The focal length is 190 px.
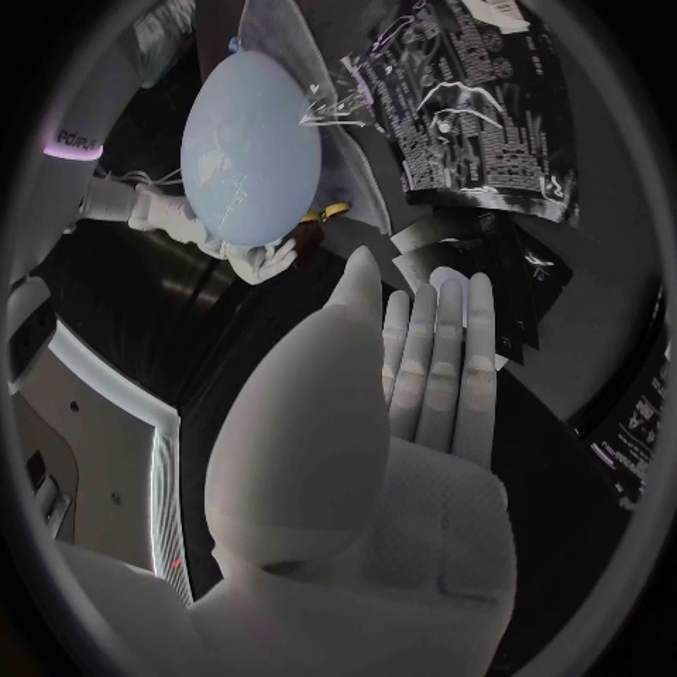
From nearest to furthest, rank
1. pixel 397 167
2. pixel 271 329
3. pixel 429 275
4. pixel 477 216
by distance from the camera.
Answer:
pixel 477 216
pixel 397 167
pixel 429 275
pixel 271 329

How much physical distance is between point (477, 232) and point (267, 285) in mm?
1336

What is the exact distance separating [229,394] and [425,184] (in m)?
1.235

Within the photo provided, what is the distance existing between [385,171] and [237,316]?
144.0 cm

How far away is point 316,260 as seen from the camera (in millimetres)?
1111

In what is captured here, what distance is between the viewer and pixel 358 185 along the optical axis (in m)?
0.238

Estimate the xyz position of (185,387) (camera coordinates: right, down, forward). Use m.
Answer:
(-1.348, 0.340, 1.320)

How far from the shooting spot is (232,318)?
54.44 inches

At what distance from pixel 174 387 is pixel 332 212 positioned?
182.3 cm

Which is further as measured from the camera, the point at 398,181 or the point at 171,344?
the point at 171,344

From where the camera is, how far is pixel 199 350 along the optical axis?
4.321ft

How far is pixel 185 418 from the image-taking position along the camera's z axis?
48.89 inches

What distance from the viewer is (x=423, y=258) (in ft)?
0.731

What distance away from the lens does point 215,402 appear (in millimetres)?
1086

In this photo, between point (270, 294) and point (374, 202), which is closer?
point (374, 202)

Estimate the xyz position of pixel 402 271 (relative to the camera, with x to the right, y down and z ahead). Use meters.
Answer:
(0.094, -0.082, 0.278)

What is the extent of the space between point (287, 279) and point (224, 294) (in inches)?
22.43

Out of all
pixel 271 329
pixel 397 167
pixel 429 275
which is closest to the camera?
pixel 397 167

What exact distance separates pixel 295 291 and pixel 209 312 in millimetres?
800

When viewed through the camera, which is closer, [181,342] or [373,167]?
[373,167]

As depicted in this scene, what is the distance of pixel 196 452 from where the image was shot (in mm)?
997

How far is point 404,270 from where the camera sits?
27.3 centimetres

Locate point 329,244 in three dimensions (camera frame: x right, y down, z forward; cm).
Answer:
(-3.3, -20.8, 50.9)
